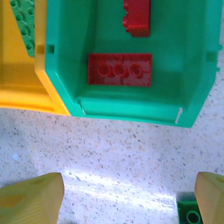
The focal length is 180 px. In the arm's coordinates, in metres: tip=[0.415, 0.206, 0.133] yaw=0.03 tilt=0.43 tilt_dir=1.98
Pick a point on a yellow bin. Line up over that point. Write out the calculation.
Yellow bin: pixel (0, 70)
Spot straight below the gripper: (145, 137)
Gap right in the image ≈ -0.178 m
Gap up in the image ≈ 0.082 m
Image right, in the arm's axes = (cos(yaw), sin(yaw)) = (cos(0.03), sin(0.03)) = (1.000, 0.030)
Image up, in the arm's axes = (-sin(yaw), cos(yaw)) = (-0.030, 1.000)
Move = gap right · image right + gap up · image up = -0.178 · (1.000, 0.030) + 0.082 · (-0.030, 1.000) = (-0.180, 0.077) m
New position = tip + move = (0.415, 0.206) + (-0.180, 0.077) = (0.235, 0.283) m
Length of the move = √((-0.180)² + 0.077²) = 0.196 m
Already lined up (within 0.02 m)? 0.196 ≥ 0.02, so no
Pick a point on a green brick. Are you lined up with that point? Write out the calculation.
Green brick: pixel (23, 23)
Spot straight below the gripper: (145, 137)
Gap right in the image ≈ -0.129 m
Gap up in the image ≈ 0.128 m
Image right, in the arm's axes = (cos(yaw), sin(yaw)) = (cos(0.03), sin(0.03)) = (1.000, 0.030)
Image up, in the arm's axes = (-sin(yaw), cos(yaw)) = (-0.030, 1.000)
Move = gap right · image right + gap up · image up = -0.129 · (1.000, 0.030) + 0.128 · (-0.030, 1.000) = (-0.133, 0.124) m
New position = tip + move = (0.415, 0.206) + (-0.133, 0.124) = (0.282, 0.330) m
Length of the move = √((-0.133)² + 0.124²) = 0.182 m
Lined up (within 0.02 m)? 0.182 ≥ 0.02, so no
